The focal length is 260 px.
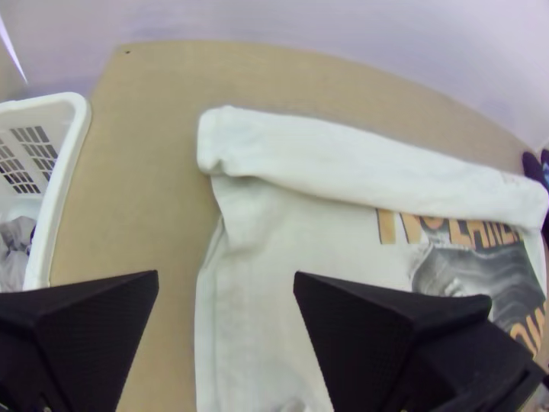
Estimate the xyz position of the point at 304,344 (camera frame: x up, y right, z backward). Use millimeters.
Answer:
(-113, 29, -196)

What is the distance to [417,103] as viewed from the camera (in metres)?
0.374

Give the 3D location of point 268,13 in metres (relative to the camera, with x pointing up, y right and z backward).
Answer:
(0.351, 0.008, -0.388)

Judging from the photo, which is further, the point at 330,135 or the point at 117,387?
the point at 330,135

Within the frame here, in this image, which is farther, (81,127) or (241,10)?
(241,10)

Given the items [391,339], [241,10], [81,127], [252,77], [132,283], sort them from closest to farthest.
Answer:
1. [391,339]
2. [132,283]
3. [81,127]
4. [252,77]
5. [241,10]

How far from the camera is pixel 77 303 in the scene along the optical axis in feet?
0.152

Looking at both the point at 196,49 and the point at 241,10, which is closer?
the point at 196,49

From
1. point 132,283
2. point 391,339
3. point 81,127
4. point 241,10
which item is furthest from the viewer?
point 241,10

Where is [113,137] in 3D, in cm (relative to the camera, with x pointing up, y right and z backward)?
(7.5, -16.8, -23.4)

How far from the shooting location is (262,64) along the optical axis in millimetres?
324

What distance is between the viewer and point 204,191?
232 millimetres

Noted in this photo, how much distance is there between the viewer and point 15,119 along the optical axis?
0.726ft

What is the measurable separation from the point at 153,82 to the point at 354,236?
29.1cm

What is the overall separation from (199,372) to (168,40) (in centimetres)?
42.5

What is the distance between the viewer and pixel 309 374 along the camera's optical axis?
7.31 inches

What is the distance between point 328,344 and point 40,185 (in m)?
0.555

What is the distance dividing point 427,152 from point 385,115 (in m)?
0.078

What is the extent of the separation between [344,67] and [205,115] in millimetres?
264

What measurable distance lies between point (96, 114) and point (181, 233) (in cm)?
18.5

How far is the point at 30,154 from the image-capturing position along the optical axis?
28.9 cm

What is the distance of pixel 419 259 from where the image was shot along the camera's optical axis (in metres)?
0.251

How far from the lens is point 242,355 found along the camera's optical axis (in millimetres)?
182
